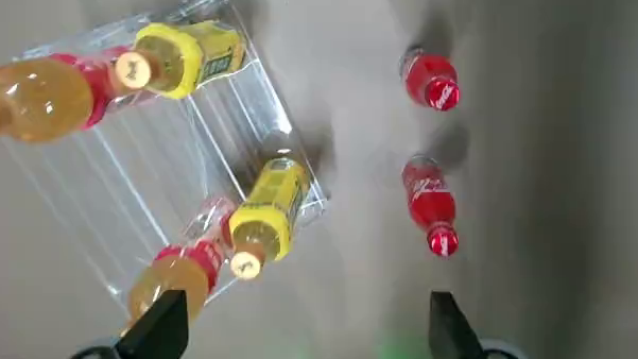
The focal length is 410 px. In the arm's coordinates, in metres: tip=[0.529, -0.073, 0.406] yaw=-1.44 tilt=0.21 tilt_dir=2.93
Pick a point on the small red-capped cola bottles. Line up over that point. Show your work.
Small red-capped cola bottles: at (429, 197)
Going straight down, the gripper lands at: (353, 104)
Gap right in the picture: about 0.088 m
Gap up in the picture: about -0.081 m
Picture right, in the arm's axes = (cos(yaw), sin(yaw)) = (cos(-1.44), sin(-1.44)) = (0.130, -0.991)
Picture up, in the arm's axes = (-sin(yaw), cos(yaw)) = (0.991, 0.130)
Move = gap right * picture right + gap up * picture up = 0.088 * (0.130, -0.991) + (-0.081) * (0.991, 0.130) = (-0.069, -0.098) m
New position = tip + move = (0.529, -0.073) + (-0.069, -0.098) = (0.460, -0.171) m
Distance to move = sqrt((-0.069)^2 + (-0.098)^2) = 0.120 m
Lined up to begin with (within 0.02 m)? 0.120 >= 0.02, so no
